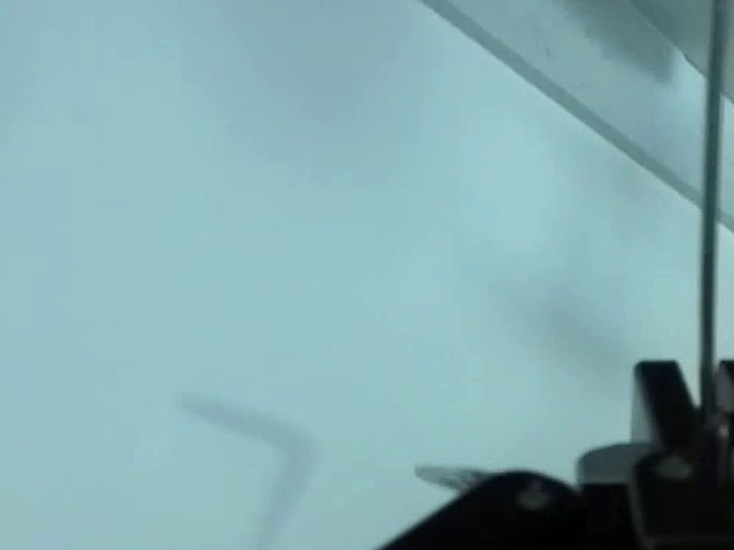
**need distance pixel 87,405 to pixel 279,479
Answer in centimeters. Format: JSON**
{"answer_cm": 11.1}

**Please report the distance between the lens and pixel 440,27. Answer in centimeters. Format: JSON**
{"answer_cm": 62.5}

**pixel 87,405 further than 63 cm from cam
Format: JSON**
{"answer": false}

**Estimate how far from the lens pixel 279,479 is. Answer in centimeters. Format: JSON**
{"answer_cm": 53.2}

